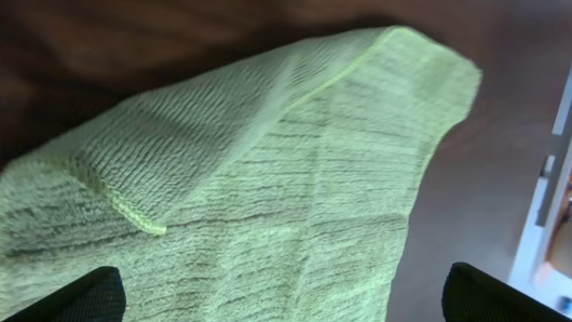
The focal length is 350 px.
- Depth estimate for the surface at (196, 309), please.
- about 18.3 centimeters
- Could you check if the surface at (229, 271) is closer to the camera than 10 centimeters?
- no
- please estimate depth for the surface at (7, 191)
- about 11.4 centimeters
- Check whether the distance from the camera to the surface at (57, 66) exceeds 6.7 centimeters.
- yes
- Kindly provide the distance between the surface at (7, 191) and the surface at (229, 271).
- about 11.2 centimeters
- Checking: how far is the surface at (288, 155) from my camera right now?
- about 20.2 centimeters
